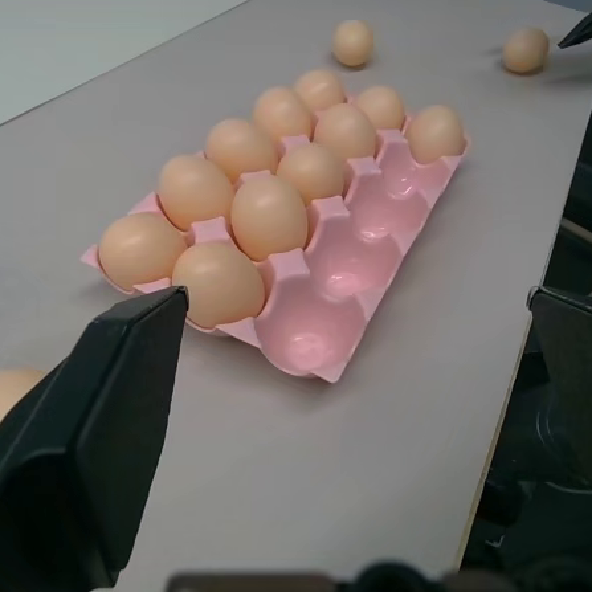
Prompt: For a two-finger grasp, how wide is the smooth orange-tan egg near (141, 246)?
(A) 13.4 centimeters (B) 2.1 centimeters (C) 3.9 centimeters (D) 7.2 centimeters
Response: C

